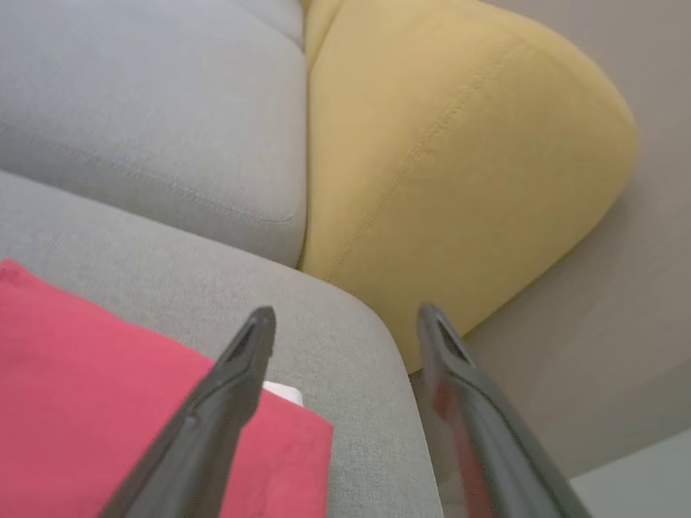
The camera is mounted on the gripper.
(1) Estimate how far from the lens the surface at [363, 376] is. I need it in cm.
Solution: 33.1 cm.
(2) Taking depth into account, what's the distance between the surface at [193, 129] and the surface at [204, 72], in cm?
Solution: 20.2 cm.
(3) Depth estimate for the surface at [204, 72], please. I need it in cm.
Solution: 63.0 cm.
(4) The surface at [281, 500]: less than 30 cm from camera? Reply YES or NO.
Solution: YES.
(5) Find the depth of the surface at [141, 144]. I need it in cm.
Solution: 43.1 cm.
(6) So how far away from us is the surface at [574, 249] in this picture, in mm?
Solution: 512 mm.
